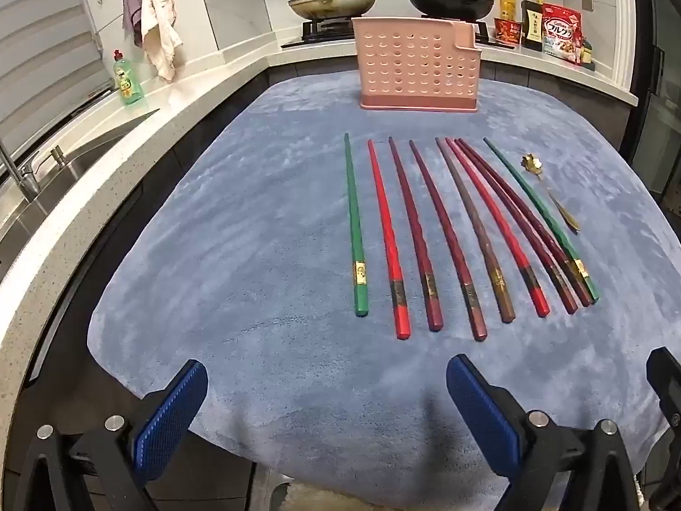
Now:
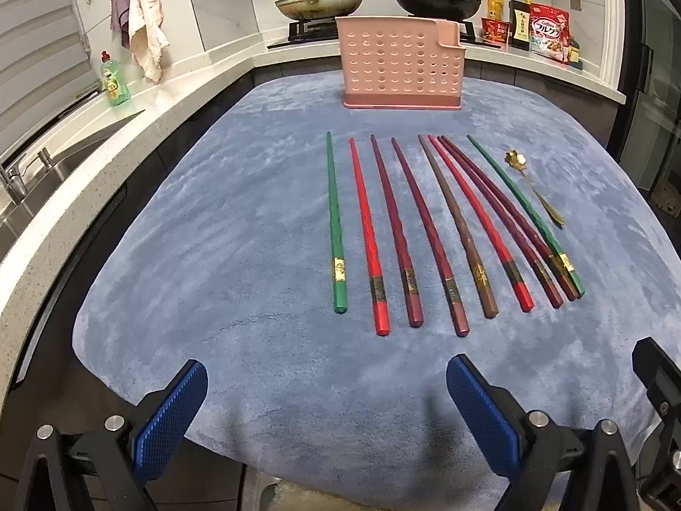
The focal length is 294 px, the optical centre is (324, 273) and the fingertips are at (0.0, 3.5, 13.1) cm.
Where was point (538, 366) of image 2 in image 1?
[552, 371]
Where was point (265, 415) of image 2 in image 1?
[287, 417]
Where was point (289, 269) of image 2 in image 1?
[309, 271]
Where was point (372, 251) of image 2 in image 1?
[392, 255]
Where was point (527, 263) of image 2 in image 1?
[544, 269]
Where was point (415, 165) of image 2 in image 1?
[434, 168]
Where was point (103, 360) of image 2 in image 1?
[120, 360]
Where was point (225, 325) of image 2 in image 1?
[246, 327]
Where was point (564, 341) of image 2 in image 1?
[578, 346]
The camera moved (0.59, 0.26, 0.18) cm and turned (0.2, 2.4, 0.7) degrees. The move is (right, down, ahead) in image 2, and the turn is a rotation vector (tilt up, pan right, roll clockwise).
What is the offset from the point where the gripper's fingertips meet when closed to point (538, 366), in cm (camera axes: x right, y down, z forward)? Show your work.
Match in image 1: (552, 371)
Lens distortion: too large to triangulate
Depth ≈ 13.6 cm
Right of the camera ≈ 13.0 cm
Down from the camera ≈ 5.7 cm
From the fingertips = (right, down, depth) - fingertips = (13.0, 5.7, 13.6) - (0.0, 3.5, 13.1) = (13.0, 2.2, 0.5) cm
Would closing now pinch that exact spot? no
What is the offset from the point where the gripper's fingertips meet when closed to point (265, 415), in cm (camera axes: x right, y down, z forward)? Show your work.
Match in image 1: (287, 417)
Lens distortion: too large to triangulate
Depth ≈ 14.5 cm
Right of the camera ≈ -3.2 cm
Down from the camera ≈ 7.8 cm
From the fingertips = (right, down, depth) - fingertips = (-3.2, 7.8, 14.5) - (0.0, 3.5, 13.1) = (-3.2, 4.3, 1.4) cm
Would closing now pinch that exact spot? no
